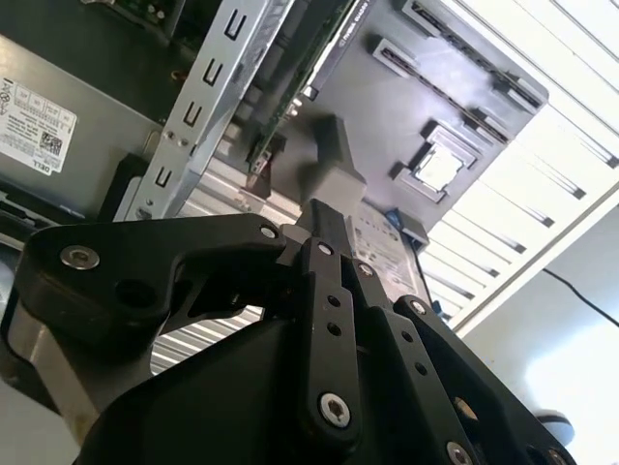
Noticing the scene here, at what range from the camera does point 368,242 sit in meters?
0.315

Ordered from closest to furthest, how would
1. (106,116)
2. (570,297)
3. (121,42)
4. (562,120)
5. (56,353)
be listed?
(56,353) → (106,116) → (121,42) → (562,120) → (570,297)

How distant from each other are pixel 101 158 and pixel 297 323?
17.3 centimetres

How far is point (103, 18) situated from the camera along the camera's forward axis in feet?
0.882

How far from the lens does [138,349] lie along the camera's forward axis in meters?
0.069

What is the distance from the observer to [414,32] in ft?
0.994

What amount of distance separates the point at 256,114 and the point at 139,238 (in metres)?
0.283

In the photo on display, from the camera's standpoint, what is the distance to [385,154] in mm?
357

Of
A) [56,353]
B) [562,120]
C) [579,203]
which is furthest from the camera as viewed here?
[579,203]

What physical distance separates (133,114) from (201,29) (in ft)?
0.480

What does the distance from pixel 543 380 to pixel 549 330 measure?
1.015 ft

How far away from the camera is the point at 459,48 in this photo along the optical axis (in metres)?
0.309

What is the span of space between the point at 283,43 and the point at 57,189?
205 mm

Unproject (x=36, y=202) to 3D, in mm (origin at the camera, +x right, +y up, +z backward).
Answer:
(-155, 16, -216)

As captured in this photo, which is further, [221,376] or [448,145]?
[448,145]

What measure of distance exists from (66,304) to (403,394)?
0.063 m

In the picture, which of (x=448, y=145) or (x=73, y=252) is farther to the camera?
(x=448, y=145)

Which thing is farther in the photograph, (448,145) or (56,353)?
(448,145)

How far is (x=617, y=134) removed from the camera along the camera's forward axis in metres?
0.353

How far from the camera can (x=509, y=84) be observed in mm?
307

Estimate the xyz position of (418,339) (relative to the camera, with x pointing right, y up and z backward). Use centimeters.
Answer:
(2.7, -2.6, -9.3)

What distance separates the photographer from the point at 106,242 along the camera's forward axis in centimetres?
7.8

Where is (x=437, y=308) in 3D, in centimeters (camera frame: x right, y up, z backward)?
(10.1, -6.0, -29.9)
